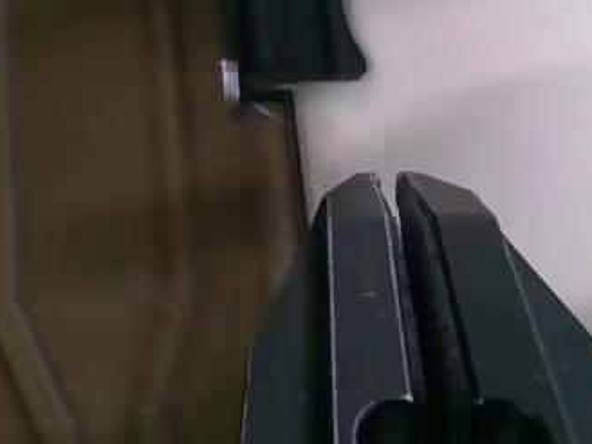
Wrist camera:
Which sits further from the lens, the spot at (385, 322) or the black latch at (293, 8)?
My answer is the black latch at (293, 8).
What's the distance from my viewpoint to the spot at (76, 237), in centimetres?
About 11.5 cm from the camera.
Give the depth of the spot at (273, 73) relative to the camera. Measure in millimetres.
I'd say 124 mm.
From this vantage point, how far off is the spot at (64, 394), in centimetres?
The spot at (64, 394) sits about 11.1 cm away.
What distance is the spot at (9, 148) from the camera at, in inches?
About 4.6 in.
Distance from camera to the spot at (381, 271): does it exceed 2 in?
yes
